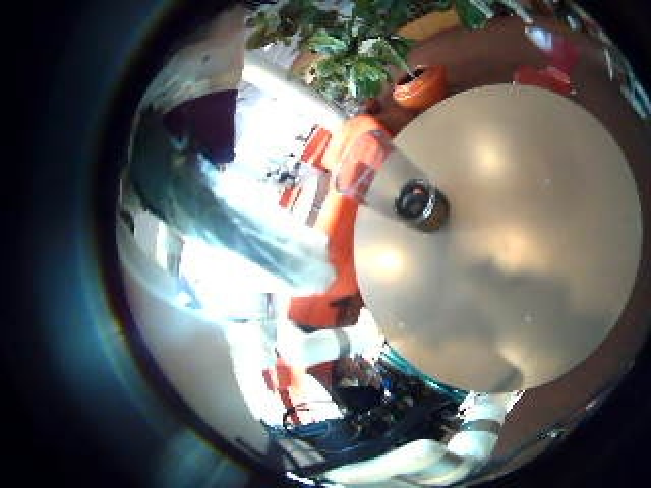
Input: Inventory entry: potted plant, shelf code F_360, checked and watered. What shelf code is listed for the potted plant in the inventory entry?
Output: The shelf code listed for the potted plant is F_360.
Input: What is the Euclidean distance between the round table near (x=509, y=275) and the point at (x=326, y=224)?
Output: 102.7cm.
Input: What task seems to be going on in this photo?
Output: The gripper seems to be reaching for or placing a small dark cylindrical object on a table.
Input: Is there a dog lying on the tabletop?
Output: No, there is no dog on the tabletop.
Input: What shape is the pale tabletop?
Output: The pale tabletop is round.
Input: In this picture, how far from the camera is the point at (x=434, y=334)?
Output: 28.3cm.
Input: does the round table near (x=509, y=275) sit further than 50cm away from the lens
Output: No.
